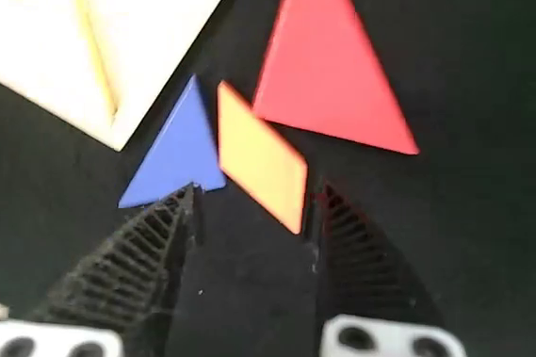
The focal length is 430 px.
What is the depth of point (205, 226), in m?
0.194
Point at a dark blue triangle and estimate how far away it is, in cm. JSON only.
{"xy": [176, 154], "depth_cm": 17.3}
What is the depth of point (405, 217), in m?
0.192
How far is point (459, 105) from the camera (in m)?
0.170
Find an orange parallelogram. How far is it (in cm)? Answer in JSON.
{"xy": [261, 157], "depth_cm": 17.7}
